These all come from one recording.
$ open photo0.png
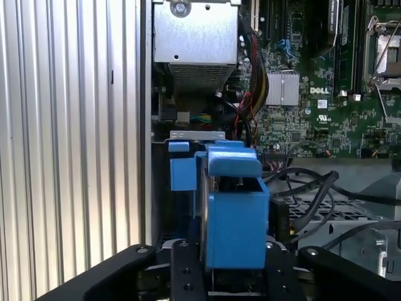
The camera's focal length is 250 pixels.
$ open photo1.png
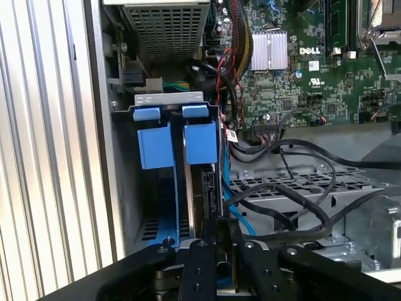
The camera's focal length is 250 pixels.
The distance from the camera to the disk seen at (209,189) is 0.173 m.
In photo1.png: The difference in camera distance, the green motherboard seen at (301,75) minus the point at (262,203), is 0.062 m.
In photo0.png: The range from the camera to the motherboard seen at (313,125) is 0.339 m.
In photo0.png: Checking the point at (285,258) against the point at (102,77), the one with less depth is the point at (285,258).
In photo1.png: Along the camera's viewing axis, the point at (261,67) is 0.290 m out.
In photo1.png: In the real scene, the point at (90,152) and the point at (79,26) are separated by 0.154 m, point to point.
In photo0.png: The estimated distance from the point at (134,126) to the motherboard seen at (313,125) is 0.249 m.
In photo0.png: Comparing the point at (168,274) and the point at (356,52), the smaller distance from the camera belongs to the point at (168,274).
